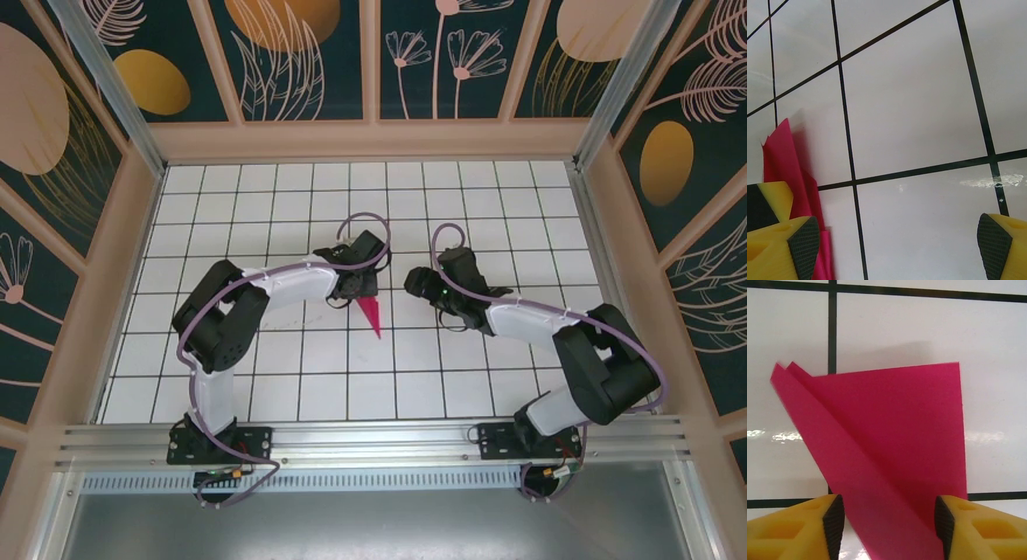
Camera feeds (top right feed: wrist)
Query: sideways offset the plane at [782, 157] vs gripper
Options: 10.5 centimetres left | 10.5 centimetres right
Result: 10.5 centimetres left
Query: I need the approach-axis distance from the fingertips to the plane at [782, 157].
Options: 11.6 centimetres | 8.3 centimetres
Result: 11.6 centimetres
